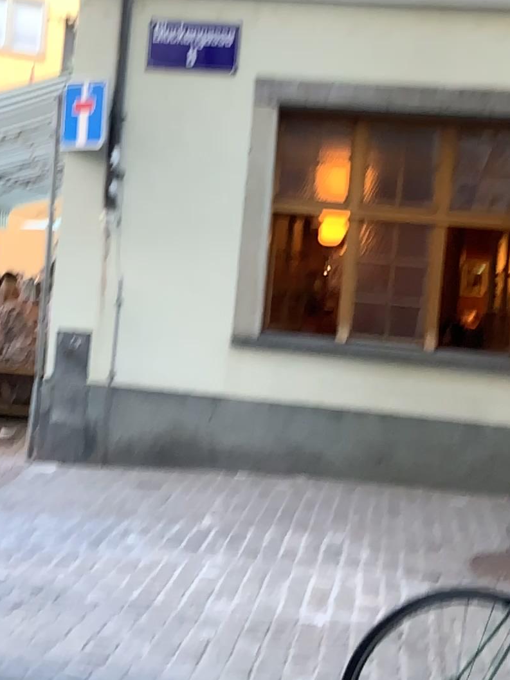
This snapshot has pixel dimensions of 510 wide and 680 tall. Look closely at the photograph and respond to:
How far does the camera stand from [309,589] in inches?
195

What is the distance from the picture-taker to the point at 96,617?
4462 millimetres

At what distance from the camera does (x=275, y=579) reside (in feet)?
16.6

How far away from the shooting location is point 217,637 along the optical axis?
14.3ft
